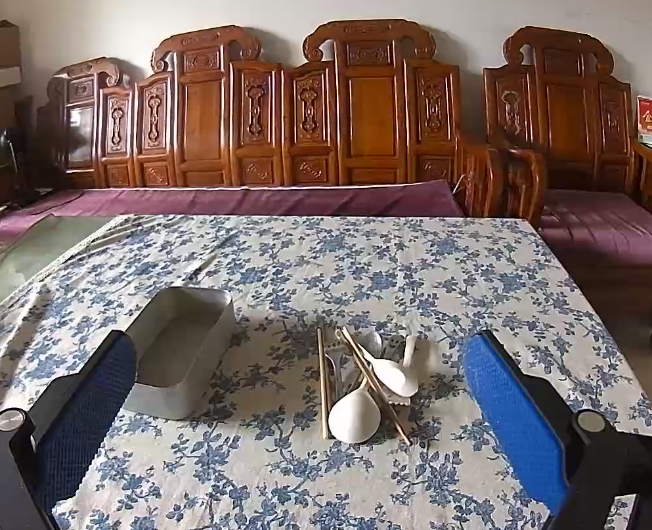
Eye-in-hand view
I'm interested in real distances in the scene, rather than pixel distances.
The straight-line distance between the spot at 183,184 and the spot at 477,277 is 1375 mm.
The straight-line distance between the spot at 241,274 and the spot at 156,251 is 243 mm.
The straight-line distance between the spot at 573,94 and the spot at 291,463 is 1652 mm.
